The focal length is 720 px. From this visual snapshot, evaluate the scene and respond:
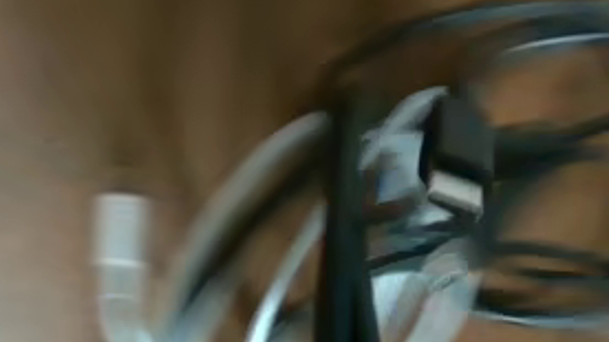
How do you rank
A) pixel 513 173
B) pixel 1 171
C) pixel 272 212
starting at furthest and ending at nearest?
pixel 513 173
pixel 272 212
pixel 1 171

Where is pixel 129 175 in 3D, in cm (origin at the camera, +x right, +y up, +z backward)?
(-4.6, -0.2, -19.1)

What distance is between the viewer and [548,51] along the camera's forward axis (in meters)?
0.248

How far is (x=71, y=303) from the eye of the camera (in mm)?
190

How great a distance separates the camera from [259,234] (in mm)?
211

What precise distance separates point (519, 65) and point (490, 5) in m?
0.023

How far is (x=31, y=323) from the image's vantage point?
0.186 metres

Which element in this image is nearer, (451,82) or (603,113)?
(451,82)

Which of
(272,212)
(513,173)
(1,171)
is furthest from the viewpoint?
(513,173)

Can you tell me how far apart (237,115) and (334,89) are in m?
0.031

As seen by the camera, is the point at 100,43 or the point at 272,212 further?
the point at 272,212

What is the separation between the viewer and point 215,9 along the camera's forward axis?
0.196m

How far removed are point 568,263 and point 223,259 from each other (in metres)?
0.139

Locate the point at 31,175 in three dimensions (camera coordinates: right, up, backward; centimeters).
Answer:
(-6.7, -0.2, -18.1)

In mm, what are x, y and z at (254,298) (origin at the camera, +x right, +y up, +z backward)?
(-15, -39, -213)

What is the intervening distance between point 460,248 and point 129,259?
11.0 centimetres

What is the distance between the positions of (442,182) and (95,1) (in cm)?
10.4

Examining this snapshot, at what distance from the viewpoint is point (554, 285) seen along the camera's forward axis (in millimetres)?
268

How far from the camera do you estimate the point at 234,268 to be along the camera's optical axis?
0.209 m

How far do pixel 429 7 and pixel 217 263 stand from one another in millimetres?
101

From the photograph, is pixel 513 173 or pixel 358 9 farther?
pixel 513 173

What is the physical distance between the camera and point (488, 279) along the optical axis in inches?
9.95

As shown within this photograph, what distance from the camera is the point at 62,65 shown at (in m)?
0.181
